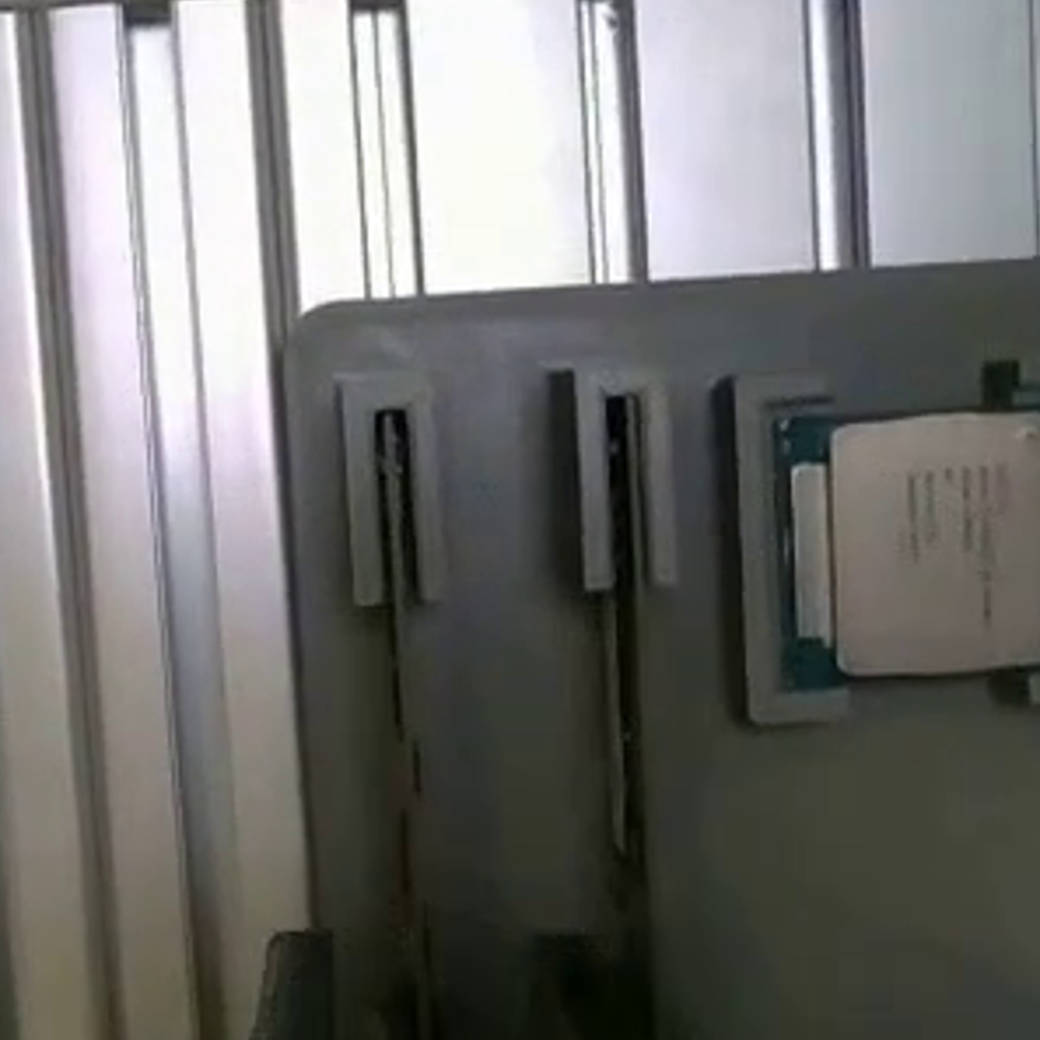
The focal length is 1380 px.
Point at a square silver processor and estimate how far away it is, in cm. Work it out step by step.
Pixel: (943, 520)
Opposite edges: (934, 414), (946, 673)
Size in pixels = sqrt((946 - 934)**2 + (673 - 414)**2) = 259 px
Real size ~ 4.2 cm
Depth = focal length * real size / size in pixels = 1380 * 4.2 / 259 = 22.4 cm
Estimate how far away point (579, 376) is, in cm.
21.3
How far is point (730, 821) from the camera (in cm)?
24.0
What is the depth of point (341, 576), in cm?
23.9
